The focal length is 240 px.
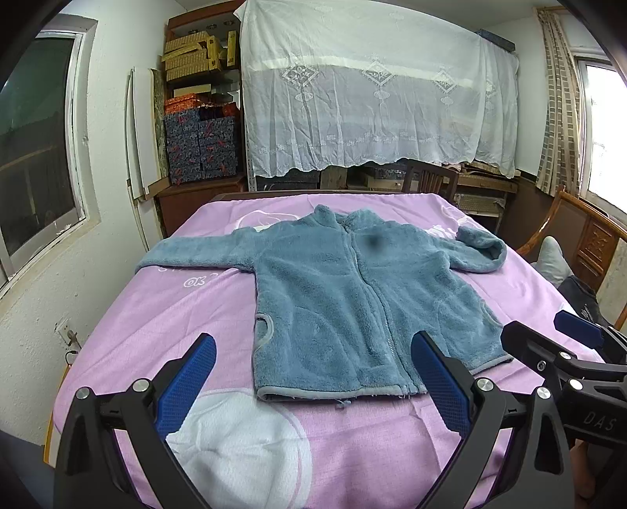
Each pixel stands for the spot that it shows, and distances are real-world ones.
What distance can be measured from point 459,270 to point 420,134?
1153 mm

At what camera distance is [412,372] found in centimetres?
22.0

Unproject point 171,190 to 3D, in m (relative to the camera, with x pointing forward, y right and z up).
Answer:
(1.317, -0.944, 0.491)

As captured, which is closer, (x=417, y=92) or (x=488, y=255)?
(x=488, y=255)

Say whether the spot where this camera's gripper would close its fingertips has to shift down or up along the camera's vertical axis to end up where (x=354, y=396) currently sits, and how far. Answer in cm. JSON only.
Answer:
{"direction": "down", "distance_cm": 8.5}

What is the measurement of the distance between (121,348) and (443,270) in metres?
0.505

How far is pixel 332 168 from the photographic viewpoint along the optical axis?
1369 mm

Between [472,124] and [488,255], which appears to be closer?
[488,255]

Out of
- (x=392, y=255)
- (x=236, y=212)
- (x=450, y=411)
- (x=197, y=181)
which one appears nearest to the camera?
(x=450, y=411)

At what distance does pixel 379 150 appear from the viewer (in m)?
1.237

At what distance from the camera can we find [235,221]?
0.589 m

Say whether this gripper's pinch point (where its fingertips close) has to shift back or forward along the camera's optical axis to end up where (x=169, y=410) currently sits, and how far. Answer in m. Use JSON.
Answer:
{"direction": "back", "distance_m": 0.070}

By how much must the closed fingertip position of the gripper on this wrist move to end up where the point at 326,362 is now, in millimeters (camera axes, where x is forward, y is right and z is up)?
(104, 12, -65)

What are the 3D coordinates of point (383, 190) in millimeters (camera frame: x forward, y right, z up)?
(1393, 422, 460)

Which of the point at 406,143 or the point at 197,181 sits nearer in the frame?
the point at 406,143

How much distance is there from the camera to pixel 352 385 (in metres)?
0.202

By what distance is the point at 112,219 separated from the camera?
931mm

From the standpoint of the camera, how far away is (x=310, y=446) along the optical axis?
0.532ft

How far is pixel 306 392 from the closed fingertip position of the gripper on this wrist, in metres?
0.099

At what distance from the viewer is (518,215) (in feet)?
4.095

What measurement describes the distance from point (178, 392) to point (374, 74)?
149.0 cm

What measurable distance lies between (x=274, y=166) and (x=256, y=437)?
1.295 meters

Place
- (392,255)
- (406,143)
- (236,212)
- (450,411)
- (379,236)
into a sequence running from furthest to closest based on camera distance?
(406,143), (236,212), (379,236), (392,255), (450,411)

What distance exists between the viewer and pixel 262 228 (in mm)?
558

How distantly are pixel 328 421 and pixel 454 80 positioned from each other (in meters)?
1.735

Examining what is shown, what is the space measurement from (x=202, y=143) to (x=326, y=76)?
2.864 feet

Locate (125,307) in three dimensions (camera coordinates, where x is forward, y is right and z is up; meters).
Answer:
(0.302, -0.315, -0.070)
